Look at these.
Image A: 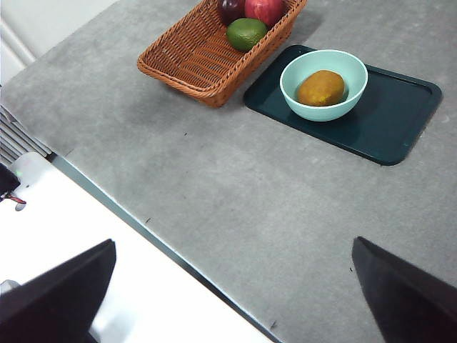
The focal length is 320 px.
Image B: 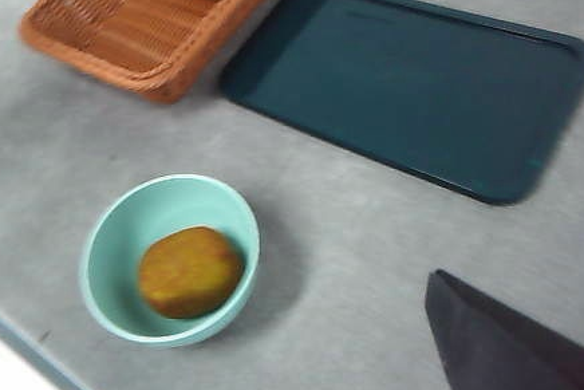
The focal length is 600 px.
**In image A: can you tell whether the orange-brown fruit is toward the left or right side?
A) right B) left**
A

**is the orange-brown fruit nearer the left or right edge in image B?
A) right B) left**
B

